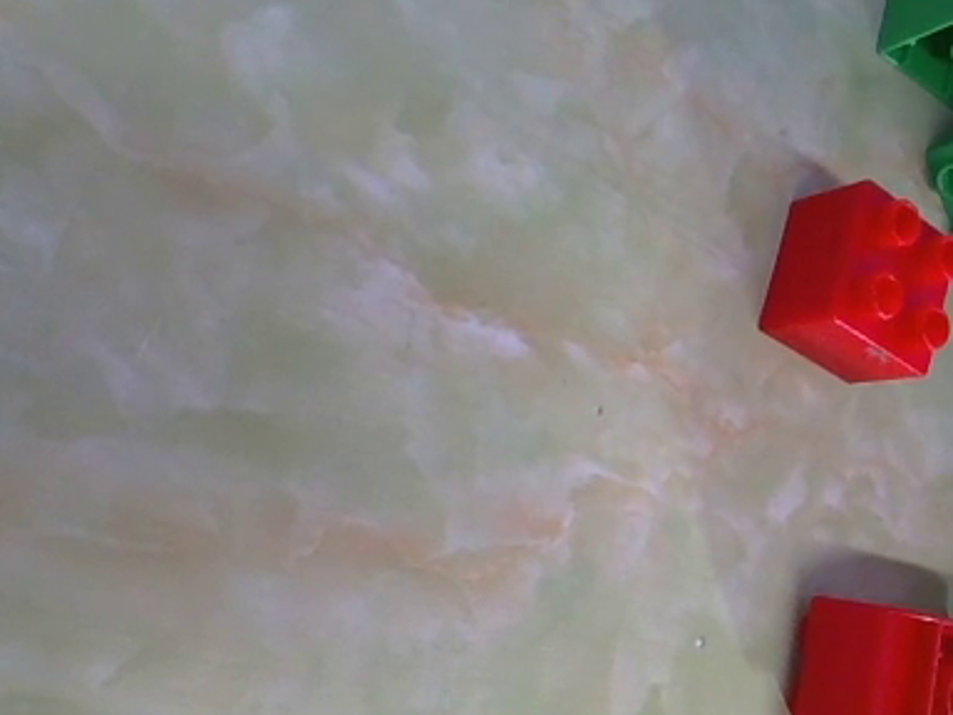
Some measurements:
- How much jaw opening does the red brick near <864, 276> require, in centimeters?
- approx. 3.7 centimeters
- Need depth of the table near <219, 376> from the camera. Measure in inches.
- approx. 6.2 inches
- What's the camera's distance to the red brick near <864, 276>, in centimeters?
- approx. 19.4 centimeters
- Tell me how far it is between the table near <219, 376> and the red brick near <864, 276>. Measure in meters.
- approx. 0.130 meters
